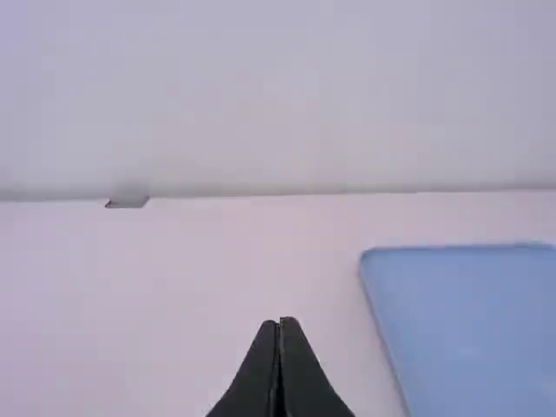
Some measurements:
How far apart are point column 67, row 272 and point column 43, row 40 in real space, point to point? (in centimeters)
33.0 centimeters
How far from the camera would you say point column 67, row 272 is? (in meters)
0.417 meters
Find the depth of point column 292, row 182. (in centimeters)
59.4 centimeters
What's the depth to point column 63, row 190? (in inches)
23.4 inches
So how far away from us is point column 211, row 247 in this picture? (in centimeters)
45.7 centimeters
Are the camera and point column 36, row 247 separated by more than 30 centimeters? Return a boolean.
true
